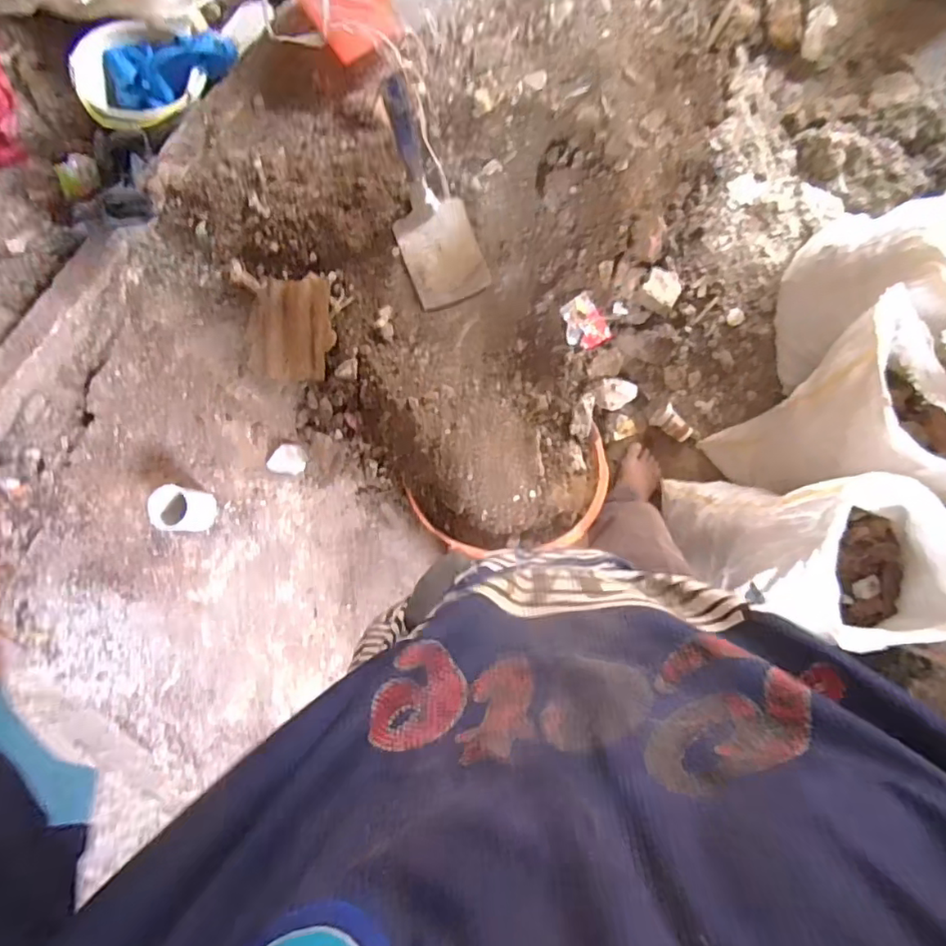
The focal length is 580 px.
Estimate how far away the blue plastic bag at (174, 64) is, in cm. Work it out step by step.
Opposite edges: (104, 75), (238, 57)
Physical size ≈ 29.5 cm
Apparent size = √((238 - 104)² + (75 - 57)²) = 135 px
Depth = focal length × physical size / apparent size = 580 × 29.5 / 135 = 126.7 cm
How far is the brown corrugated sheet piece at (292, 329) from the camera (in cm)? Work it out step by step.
Opposite edges: (292, 279), (292, 384)
Physical size ≈ 24.6 cm
Apparent size = 384 - 279 = 105 px
Depth = focal length × physical size / apparent size = 580 × 24.6 / 105 = 135.9 cm
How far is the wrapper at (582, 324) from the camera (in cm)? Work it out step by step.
Opposite edges: (566, 302), (598, 347)
Physical size ≈ 12.3 cm
Apparent size = √((598 - 566)² + (347 - 302)²) = 55 px
Depth = focal length × physical size / apparent size = 580 × 12.3 / 55 = 129.7 cm
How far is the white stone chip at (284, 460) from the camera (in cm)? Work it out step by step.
Opposite edges: (266, 463), (307, 463)
Physical size ≈ 10.1 cm
Apparent size = 307 - 266 = 41 px
Depth = focal length × physical size / apparent size = 580 × 10.1 / 41 = 142.9 cm
